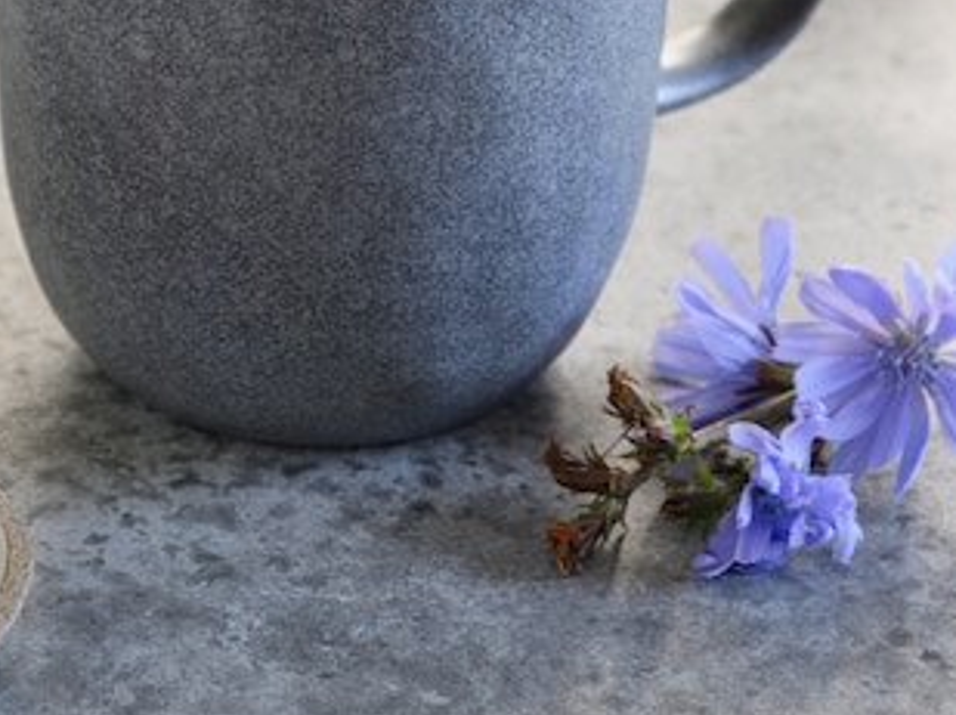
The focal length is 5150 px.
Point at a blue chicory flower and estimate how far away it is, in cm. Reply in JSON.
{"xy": [725, 332], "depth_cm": 63.1}
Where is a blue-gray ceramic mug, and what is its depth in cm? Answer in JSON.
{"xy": [360, 13], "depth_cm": 59.9}
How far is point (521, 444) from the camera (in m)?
0.64
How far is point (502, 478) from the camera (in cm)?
63.5
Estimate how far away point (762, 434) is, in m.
0.61
